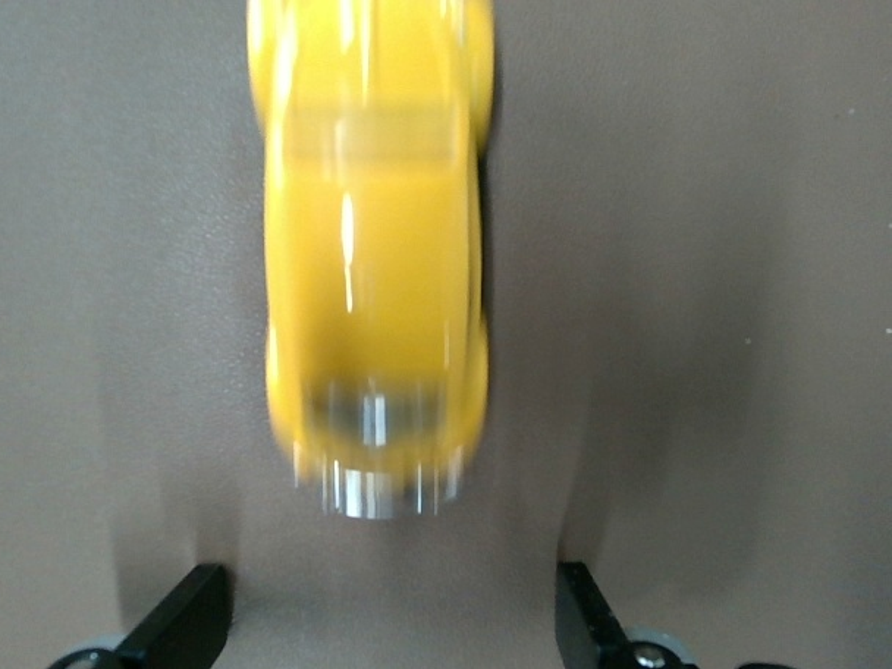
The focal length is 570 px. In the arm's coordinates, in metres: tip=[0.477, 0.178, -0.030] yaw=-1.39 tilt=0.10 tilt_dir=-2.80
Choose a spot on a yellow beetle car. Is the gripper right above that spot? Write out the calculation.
Yellow beetle car: pixel (371, 88)
Going straight down, the gripper lands at: (391, 573)
Error right in the image ≈ 0.002 m
Error up in the image ≈ 0.122 m
Image right, in the arm's axes = (cos(yaw), sin(yaw)) = (cos(-1.39), sin(-1.39)) = (0.180, -0.984)
Image up, in the arm's axes = (-sin(yaw), cos(yaw)) = (0.984, 0.180)
Move = error right × image right + error up × image up = 0.002 × (0.180, -0.984) + 0.122 × (0.984, 0.180) = (0.120, 0.020) m
Goal = tip + move = (0.477, 0.178) + (0.120, 0.020) = (0.597, 0.198) m
Length of the move = √(0.120² + 0.020²) = 0.122 m
Lined up (within 0.02 m)? 0.122 ≥ 0.02, so no
